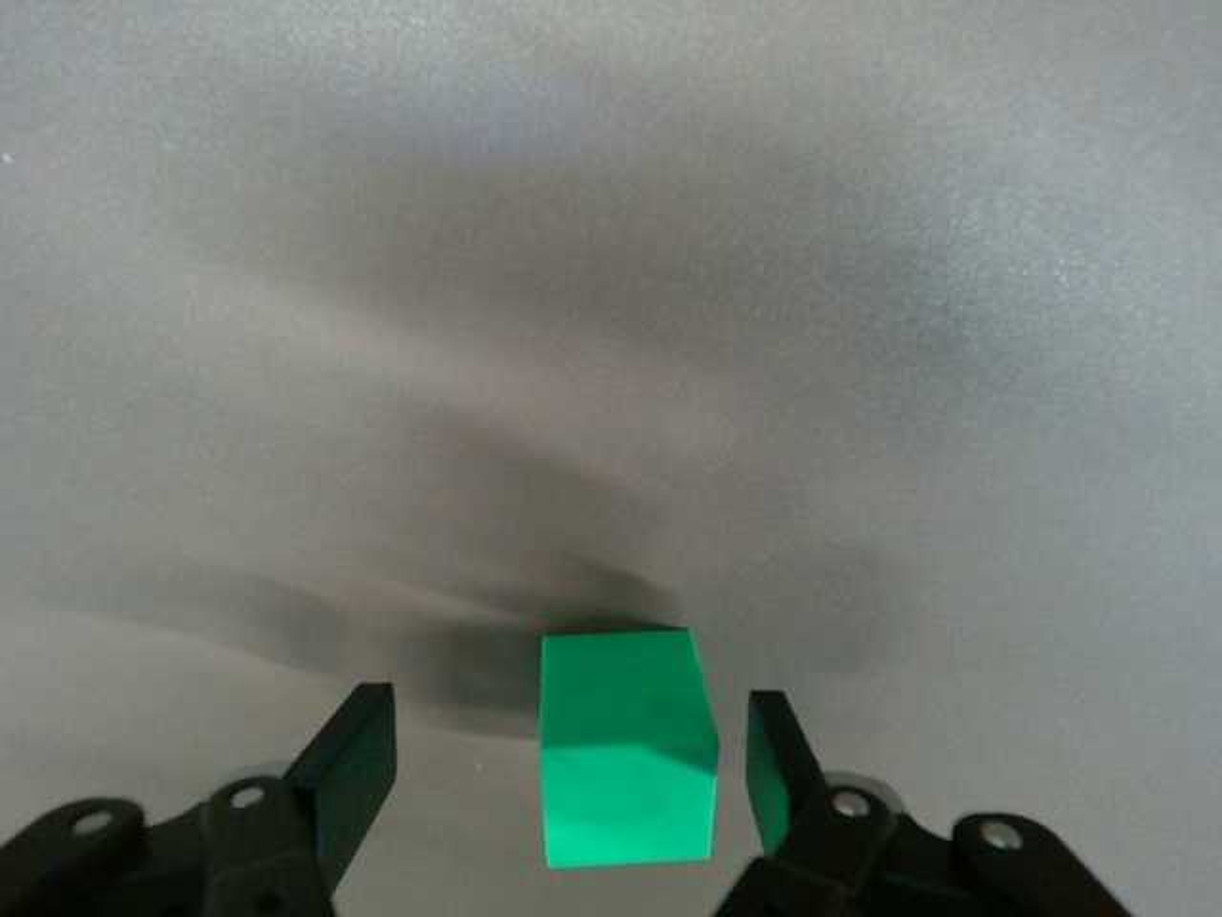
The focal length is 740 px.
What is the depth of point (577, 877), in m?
0.20
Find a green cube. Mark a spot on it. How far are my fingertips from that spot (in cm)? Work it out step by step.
Where the fingertips would meet: at (570, 746), depth ≈ 16.4 cm
Green cube: at (625, 715), depth ≈ 14.0 cm
Forward = object depth - fingertip depth = 14.0 - 16.4 = -2.4 cm
Right of the fingertips ≈ 1.2 cm
Down from the fingertips ≈ -1.5 cm
Distance = sqrt(forward^2 + right^2 + down^2) = sqrt((-2.4)^2 + 1.2^2 + (-1.5)^2) = 3.1 cm
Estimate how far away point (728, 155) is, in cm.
12.0
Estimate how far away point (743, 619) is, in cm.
16.1
